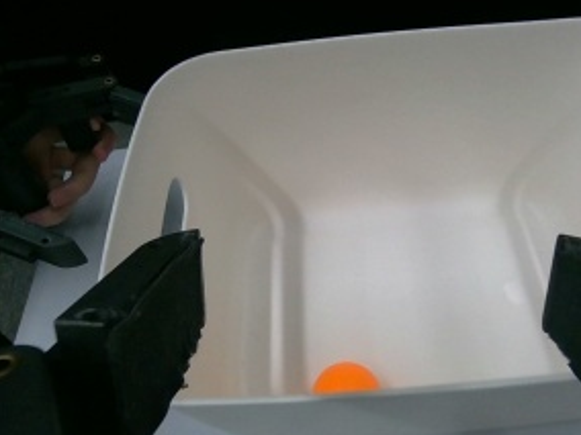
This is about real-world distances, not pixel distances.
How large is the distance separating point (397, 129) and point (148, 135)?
154mm

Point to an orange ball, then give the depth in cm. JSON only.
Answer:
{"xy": [344, 378], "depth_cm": 25.5}

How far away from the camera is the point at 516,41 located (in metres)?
0.231

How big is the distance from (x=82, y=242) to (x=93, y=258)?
0.065 ft

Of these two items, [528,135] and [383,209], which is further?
[383,209]

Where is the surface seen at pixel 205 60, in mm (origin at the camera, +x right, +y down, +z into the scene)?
(-44, -83, 240)

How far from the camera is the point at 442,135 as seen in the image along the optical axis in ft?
0.953

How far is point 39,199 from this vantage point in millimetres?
310

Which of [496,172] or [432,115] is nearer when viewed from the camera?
[432,115]

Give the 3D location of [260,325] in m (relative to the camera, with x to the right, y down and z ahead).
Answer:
(-0.020, 0.074, 0.307)

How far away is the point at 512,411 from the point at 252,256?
0.644 ft

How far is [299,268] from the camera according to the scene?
1.082ft

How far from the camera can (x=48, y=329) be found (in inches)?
13.07

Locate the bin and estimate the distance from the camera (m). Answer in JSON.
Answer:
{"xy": [410, 111], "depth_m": 0.274}

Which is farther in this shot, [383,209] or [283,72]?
[383,209]

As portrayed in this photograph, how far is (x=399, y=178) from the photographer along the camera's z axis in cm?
32.5

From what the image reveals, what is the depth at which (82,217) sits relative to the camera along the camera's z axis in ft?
1.260

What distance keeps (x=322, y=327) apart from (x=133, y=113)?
18.3cm

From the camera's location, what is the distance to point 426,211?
0.336 meters
